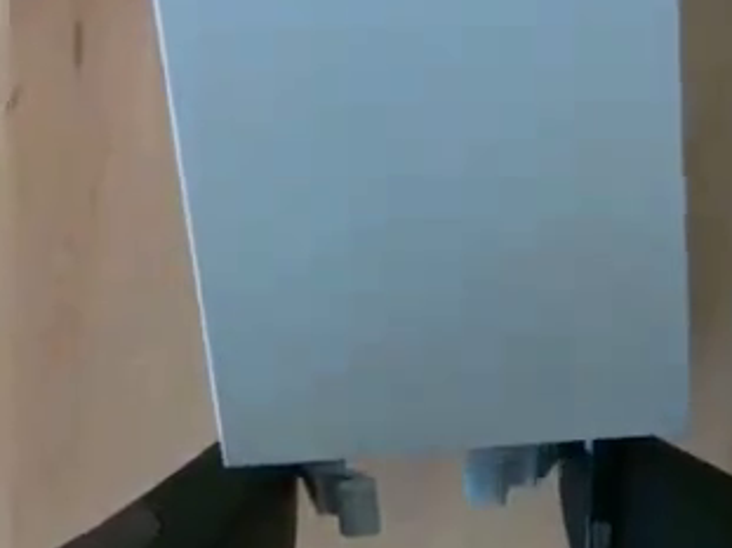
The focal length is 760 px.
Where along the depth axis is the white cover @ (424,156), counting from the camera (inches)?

2.8 inches.

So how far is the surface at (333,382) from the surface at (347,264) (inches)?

0.5 inches.

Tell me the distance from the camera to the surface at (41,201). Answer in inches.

5.5 inches.

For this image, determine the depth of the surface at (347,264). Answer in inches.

2.9 inches.

